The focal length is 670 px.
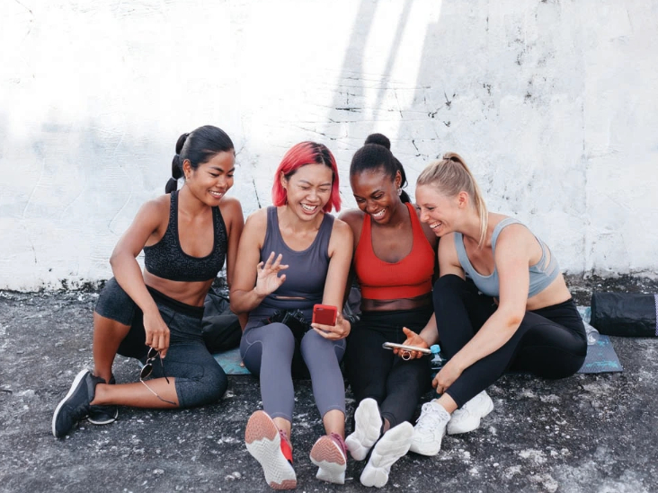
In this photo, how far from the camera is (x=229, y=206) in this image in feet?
11.7

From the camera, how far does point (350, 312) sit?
386 cm

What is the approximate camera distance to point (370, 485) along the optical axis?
8.67ft

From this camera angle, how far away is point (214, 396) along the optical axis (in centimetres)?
328

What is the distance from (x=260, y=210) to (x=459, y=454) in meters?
1.55

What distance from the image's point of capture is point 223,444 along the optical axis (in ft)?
9.91

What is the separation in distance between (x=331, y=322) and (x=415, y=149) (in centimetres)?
187

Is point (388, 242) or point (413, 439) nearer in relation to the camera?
point (413, 439)

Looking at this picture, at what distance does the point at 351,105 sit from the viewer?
4.48 metres

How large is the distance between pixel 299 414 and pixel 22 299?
2.57 m

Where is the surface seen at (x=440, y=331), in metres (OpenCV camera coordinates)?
(0.53, 0.41, 3.21)

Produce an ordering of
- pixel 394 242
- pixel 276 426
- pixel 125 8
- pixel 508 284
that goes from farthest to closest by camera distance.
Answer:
pixel 125 8, pixel 394 242, pixel 508 284, pixel 276 426

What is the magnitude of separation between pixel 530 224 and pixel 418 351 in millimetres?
1846

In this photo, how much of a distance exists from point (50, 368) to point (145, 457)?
119 centimetres

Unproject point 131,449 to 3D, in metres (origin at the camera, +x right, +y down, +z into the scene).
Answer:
(-0.88, 0.90, 2.98)

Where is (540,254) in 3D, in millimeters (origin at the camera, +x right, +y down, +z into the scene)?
(1013, 39, 3210)

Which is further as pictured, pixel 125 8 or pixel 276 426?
pixel 125 8

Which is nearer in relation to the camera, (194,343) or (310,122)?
(194,343)

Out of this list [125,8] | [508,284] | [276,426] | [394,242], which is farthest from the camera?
[125,8]

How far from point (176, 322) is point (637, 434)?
7.42 ft

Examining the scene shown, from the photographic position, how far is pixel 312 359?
303 centimetres

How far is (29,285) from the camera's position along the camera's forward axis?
4834 mm

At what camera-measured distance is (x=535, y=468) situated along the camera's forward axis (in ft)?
9.17
